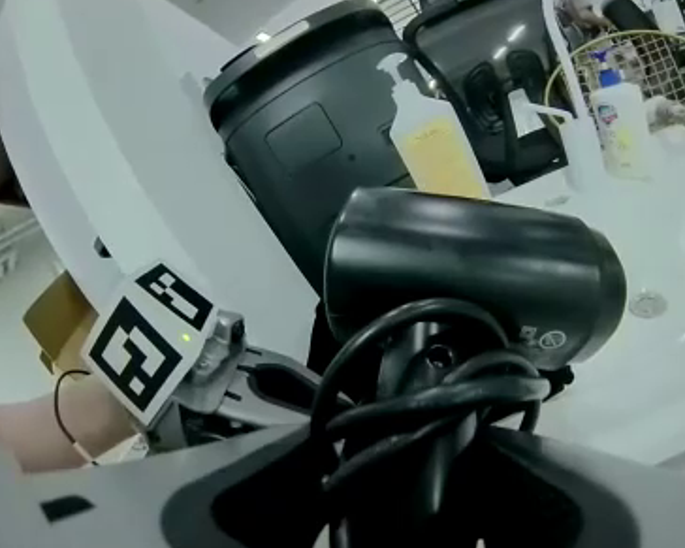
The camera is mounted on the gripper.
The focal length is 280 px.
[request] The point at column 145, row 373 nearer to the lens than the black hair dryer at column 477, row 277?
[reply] No
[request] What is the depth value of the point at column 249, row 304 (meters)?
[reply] Approximately 0.569 meters
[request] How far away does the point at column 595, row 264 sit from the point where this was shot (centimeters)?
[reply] Approximately 8.8 centimeters
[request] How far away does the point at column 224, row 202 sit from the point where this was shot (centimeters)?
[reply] Approximately 60.4 centimeters
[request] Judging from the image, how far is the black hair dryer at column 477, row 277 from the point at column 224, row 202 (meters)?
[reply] Approximately 0.610 meters
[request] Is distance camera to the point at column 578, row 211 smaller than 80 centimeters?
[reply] Yes
